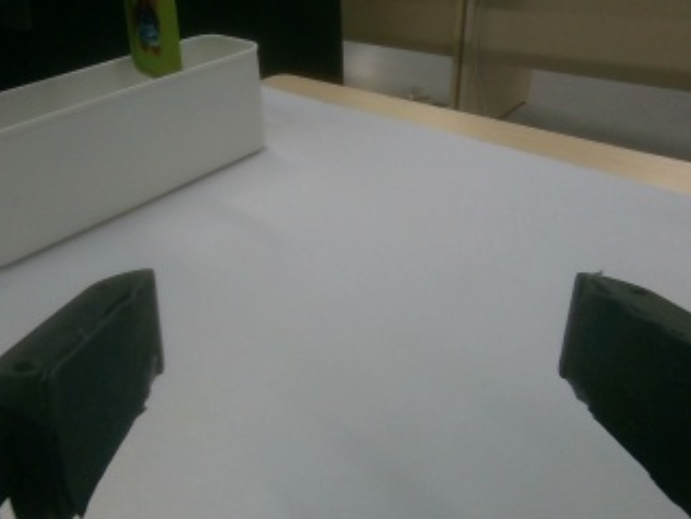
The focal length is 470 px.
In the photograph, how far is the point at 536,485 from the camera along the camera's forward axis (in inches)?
7.59

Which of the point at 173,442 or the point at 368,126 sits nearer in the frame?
the point at 173,442

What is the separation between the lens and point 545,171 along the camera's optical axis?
0.39 meters

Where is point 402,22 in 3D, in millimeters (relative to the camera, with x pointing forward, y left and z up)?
(1793, -215, 900)

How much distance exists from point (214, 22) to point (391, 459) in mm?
1231

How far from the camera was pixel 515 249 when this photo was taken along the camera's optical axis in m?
0.31

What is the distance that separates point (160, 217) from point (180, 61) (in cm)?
13.2

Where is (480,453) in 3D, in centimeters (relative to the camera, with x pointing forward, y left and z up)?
(20.4, -5.8, -8.3)

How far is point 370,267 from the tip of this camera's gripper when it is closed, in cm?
19.4

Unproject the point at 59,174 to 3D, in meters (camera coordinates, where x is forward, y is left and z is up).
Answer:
(0.322, 0.204, 0.061)

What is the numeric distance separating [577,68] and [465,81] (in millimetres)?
389

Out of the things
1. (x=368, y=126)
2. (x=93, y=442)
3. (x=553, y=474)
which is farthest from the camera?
(x=368, y=126)

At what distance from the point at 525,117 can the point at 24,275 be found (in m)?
2.14

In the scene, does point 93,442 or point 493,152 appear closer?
point 93,442

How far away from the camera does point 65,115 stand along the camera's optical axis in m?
0.31

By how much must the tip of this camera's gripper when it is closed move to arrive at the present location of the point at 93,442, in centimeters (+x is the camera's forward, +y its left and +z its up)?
(-4.6, 3.9, -2.0)

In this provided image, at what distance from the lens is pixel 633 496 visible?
0.19m

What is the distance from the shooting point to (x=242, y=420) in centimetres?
22.2

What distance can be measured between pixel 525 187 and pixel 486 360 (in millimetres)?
180

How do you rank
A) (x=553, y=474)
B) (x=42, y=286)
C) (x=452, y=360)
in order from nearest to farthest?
(x=553, y=474) < (x=452, y=360) < (x=42, y=286)

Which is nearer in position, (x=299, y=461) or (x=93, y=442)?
(x=93, y=442)

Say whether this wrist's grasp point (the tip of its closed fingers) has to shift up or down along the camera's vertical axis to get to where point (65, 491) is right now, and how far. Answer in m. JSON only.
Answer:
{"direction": "down", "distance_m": 0.025}

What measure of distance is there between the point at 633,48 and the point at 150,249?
155.9 centimetres

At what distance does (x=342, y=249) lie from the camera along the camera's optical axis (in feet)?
1.06

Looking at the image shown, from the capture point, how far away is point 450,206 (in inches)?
14.03

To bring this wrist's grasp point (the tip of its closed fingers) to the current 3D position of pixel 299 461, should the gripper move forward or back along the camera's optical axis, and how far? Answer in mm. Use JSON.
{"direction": "forward", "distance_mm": 92}

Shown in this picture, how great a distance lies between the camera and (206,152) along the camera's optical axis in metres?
0.40
